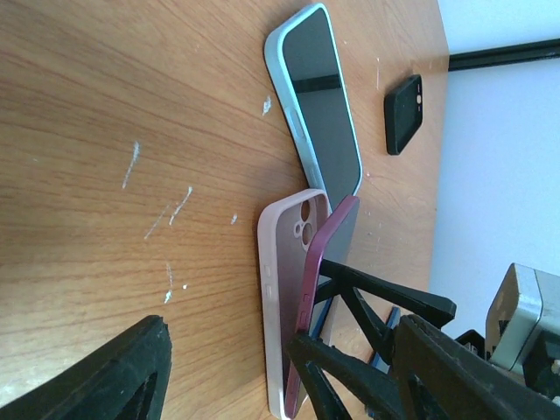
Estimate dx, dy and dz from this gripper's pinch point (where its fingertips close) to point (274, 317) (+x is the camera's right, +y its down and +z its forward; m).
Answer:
(-0.003, 0.029, 0.110)

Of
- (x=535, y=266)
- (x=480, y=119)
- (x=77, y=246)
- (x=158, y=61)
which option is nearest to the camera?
(x=77, y=246)

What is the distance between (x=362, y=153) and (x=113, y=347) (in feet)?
1.021

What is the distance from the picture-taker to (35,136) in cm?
10.3

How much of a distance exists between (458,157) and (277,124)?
72.9 cm

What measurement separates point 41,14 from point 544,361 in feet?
0.741

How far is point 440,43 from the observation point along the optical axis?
68.0 centimetres

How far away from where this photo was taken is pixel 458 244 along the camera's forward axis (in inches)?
30.62

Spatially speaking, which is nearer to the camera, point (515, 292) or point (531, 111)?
point (515, 292)

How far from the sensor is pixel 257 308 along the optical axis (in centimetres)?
20.9

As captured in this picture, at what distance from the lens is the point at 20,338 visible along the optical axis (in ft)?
0.341

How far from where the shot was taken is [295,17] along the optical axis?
0.671 ft

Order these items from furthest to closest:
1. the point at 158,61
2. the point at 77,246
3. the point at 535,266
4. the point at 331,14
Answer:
1. the point at 535,266
2. the point at 331,14
3. the point at 158,61
4. the point at 77,246

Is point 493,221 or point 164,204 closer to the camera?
point 164,204

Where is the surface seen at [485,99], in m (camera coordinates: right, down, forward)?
(0.483, -0.260, 0.787)

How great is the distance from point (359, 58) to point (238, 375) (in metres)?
0.286

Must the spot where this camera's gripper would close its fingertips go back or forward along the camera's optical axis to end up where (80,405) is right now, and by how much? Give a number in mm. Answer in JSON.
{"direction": "back", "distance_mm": 40}

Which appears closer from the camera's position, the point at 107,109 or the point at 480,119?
the point at 107,109

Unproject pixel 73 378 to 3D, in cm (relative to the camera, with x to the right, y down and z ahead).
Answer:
(-3.6, 3.0, 6.0)

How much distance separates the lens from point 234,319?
0.192m

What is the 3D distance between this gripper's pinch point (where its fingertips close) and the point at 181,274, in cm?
7.7

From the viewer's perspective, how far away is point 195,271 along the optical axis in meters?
0.164

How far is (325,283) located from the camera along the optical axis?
0.234 meters

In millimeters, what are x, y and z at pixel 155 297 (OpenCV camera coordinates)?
(-52, 37, 145)

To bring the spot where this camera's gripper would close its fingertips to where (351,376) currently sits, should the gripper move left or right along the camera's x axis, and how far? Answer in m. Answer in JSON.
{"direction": "right", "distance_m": 0.035}

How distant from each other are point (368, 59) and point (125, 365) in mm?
352

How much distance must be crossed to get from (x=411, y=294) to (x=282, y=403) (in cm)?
11.2
